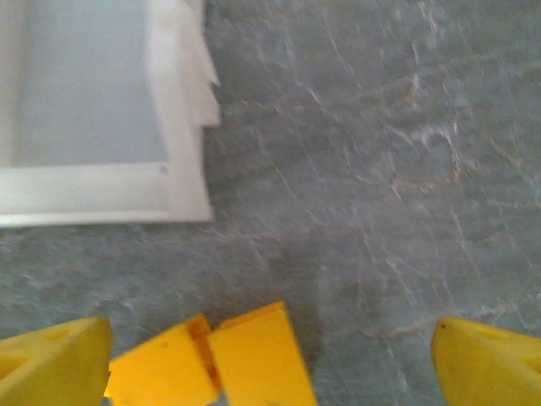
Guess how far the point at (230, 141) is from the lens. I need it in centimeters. 18.2cm.
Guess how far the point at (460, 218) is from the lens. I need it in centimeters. 17.0cm.
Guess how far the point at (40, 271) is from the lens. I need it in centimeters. 17.6cm.
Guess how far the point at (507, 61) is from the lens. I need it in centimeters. 18.2cm.
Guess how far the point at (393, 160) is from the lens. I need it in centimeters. 17.6cm.
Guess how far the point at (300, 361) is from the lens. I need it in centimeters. 13.3cm.
